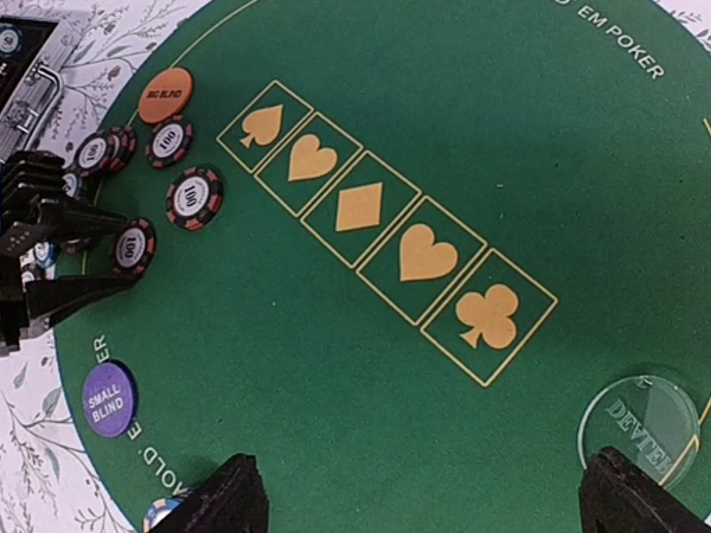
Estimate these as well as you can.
Which way, right or left in the image, would the orange BIG BLIND button at (169, 92) be shoved if the card at (496, 309) were pushed straight into it?
left

Nudge the card at (496, 309) a little leftward in the picture: are the orange BIG BLIND button at (169, 92) and the card at (496, 309) then closer together or further apart?
closer together

Someone directly behind the camera, looking where it looks, wants to face the purple button at (110, 393). Should they turn right or left?
left

Splitting the photo into two halves along a vertical line through the gripper, is the purple button at (110, 393) found in the right or left part?
left

